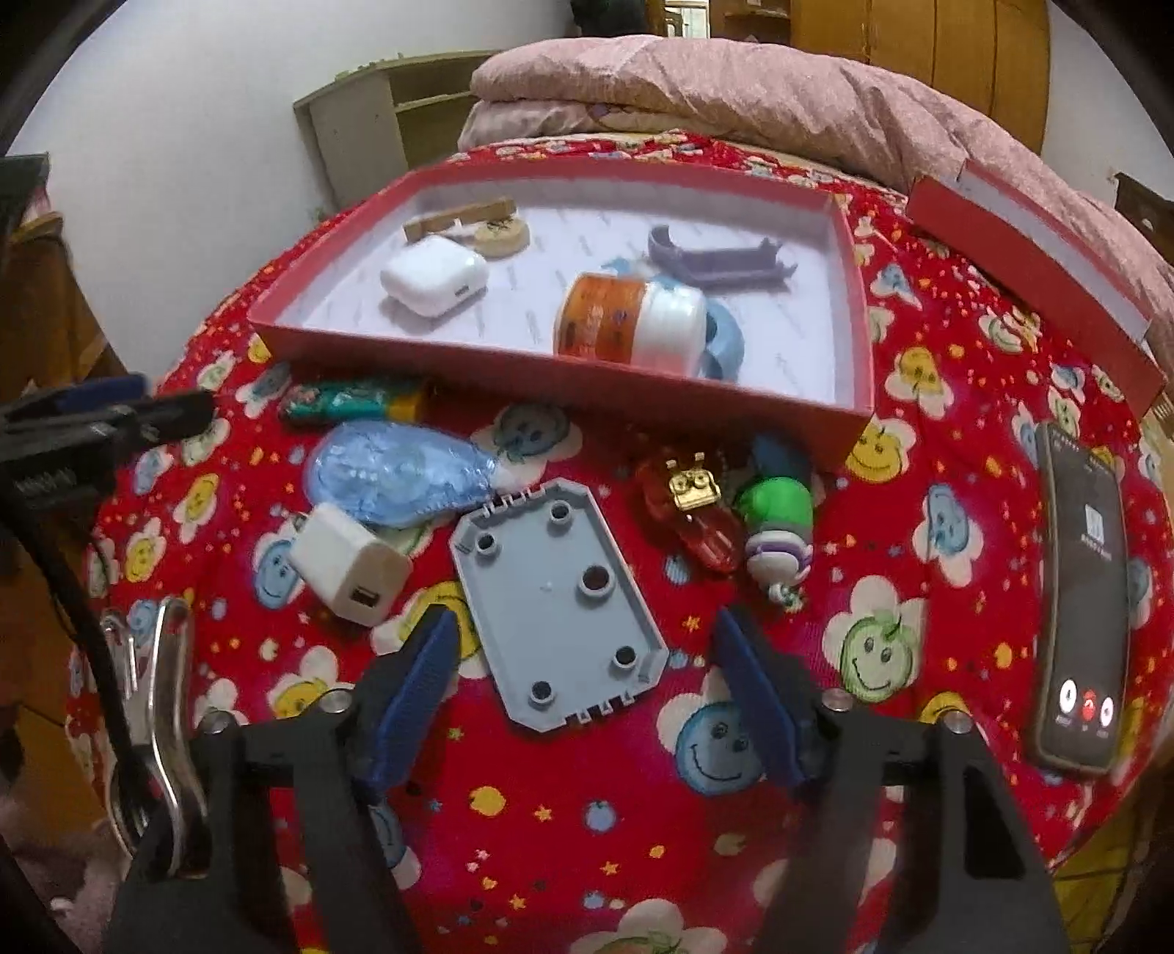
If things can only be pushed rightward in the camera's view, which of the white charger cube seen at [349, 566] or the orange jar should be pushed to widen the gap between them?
The orange jar
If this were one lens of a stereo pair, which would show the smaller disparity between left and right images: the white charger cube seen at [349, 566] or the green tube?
The green tube
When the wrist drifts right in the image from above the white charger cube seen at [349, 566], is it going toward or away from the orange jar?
Toward
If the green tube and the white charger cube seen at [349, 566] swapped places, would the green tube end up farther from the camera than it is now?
No
